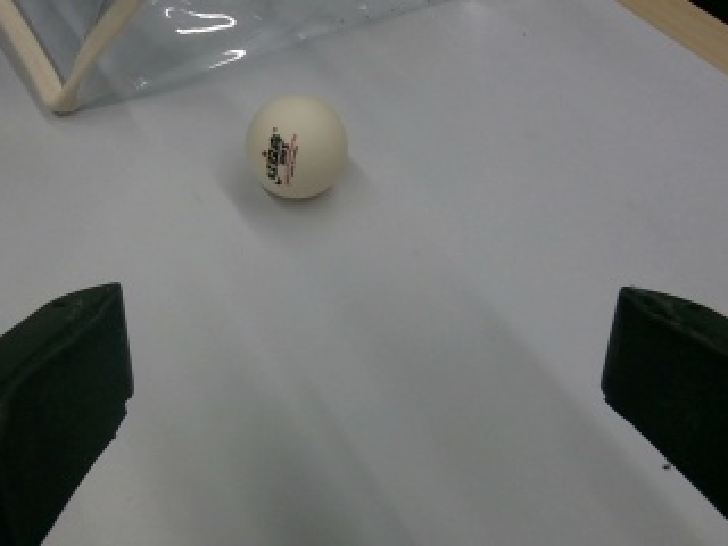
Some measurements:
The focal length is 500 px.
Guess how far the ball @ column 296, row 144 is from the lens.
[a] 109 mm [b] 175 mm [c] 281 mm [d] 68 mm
[b] 175 mm
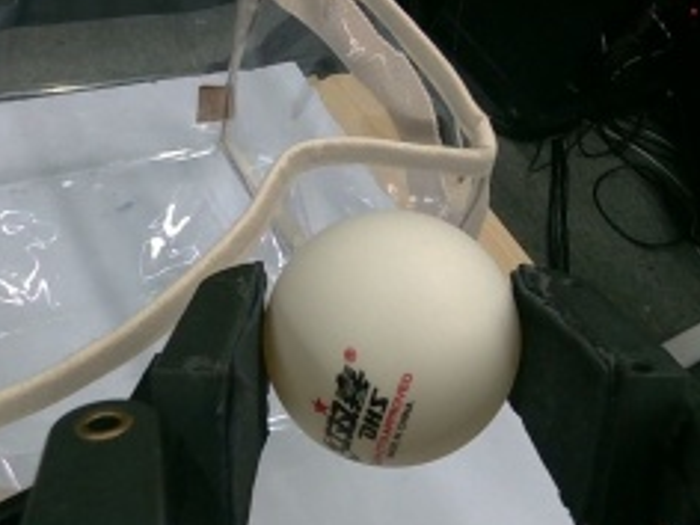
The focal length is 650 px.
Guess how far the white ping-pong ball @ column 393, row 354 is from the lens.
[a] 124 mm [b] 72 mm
[b] 72 mm
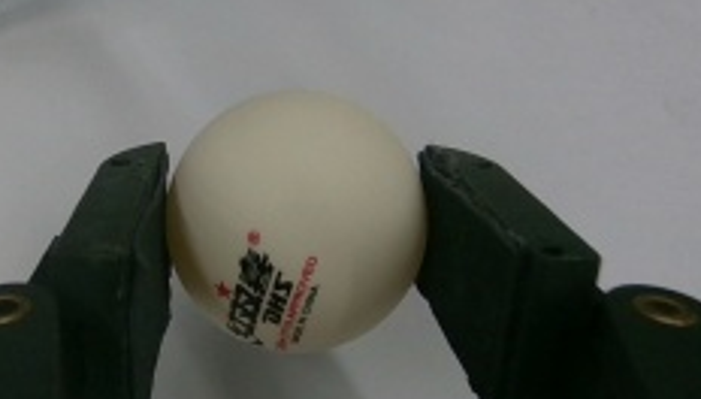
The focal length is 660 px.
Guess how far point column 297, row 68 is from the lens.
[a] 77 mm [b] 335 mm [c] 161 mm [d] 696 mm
[c] 161 mm
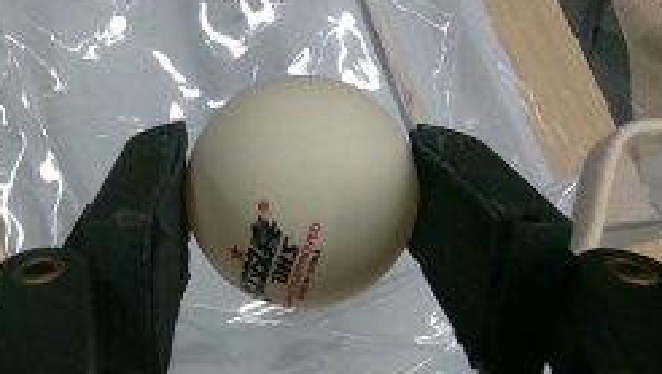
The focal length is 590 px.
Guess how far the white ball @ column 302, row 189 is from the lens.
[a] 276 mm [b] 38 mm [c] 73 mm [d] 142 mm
[c] 73 mm
